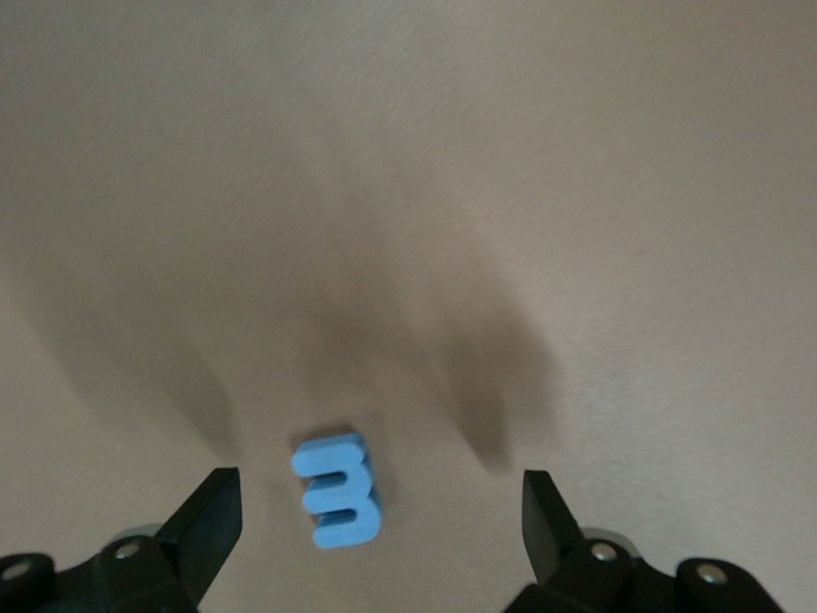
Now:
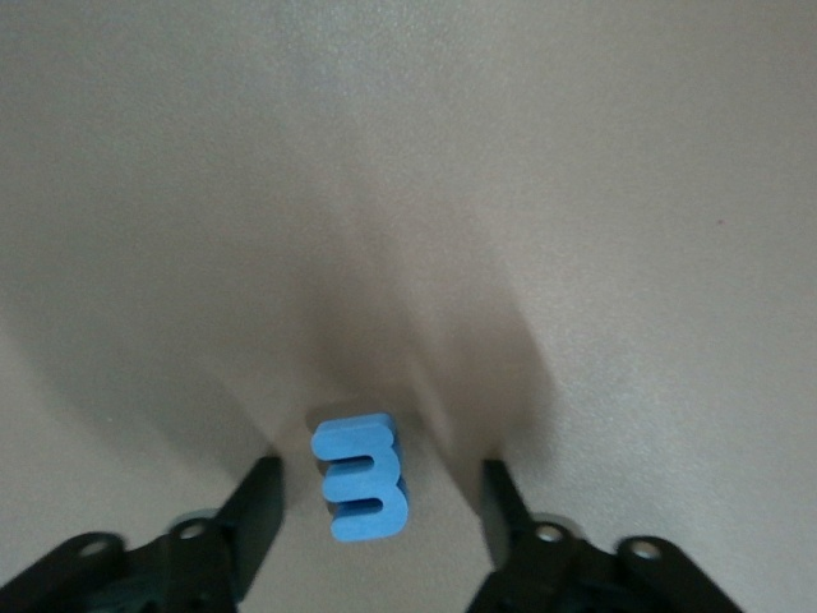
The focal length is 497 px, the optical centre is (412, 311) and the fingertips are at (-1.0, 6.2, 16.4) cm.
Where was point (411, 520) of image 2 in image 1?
[384, 528]
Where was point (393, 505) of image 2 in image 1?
[366, 515]
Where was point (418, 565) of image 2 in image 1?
[394, 569]
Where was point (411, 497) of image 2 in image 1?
[385, 505]
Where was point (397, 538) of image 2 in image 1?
[373, 544]
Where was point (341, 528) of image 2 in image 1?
[322, 536]
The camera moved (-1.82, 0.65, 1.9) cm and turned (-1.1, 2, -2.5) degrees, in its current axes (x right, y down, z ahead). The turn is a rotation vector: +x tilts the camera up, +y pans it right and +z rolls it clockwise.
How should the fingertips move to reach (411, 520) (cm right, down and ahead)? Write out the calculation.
Match in image 1: (384, 528)
Lens distortion: small
Without the rotation = (384, 528) rotated by (1.1, -2, 2.5) degrees = (358, 516)
Shift in x = 358 − 411 = -53 px
Pixels from centre = 358 − 412 = -54 px
Depth = (focal length × move right − pixels from centre × move ahead) ÷ shift = (497 × (-1.82) − (-54) × 1.9) ÷ (-53) = (-904.54 − (-102.6)) ÷ (-53) = -801.94 ÷ (-53) = 15.1 cm
Right of the camera = (x − centre x) × depth ÷ focal length = (411 − 412) × 15.1 ÷ 497 = 0.0 cm
Down from the camera = (y − centre y) × depth ÷ focal length = (520 − 311) × 15.1 ÷ 497 = 6.3 cm
Offset = (right, down, depth) − fingertips = (0.0, 6.3, 15.1) − (-1.0, 6.2, 16.4) = (1.0, 0.1, -1.3) cm
Between the fingers? yes
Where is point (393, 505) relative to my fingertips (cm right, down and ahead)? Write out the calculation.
Match in image 1: (366, 515)
Lens distortion: small
Without the rotation = (366, 515) rotated by (1.1, -2, 2.5) degrees = (340, 502)
Shift in x = 340 − 393 = -53 px
Pixels from centre = 340 − 412 = -72 px
Depth = (focal length × move right − pixels from centre × move ahead) ÷ shift = (497 × (-1.82) − (-72) × 1.9) ÷ (-53) = (-904.54 − (-136.8)) ÷ (-53) = -767.74 ÷ (-53) = 14.5 cm
Right of the camera = (x − centre x) × depth ÷ focal length = (393 − 412) × 14.5 ÷ 497 = -0.6 cm
Down from the camera = (y − centre y) × depth ÷ focal length = (505 − 311) × 14.5 ÷ 497 = 5.7 cm
Offset = (right, down, depth) − fingertips = (-0.6, 5.7, 14.5) − (-1.0, 6.2, 16.4) = (0.4, -0.5, -1.9) cm
Between the fingers? yes
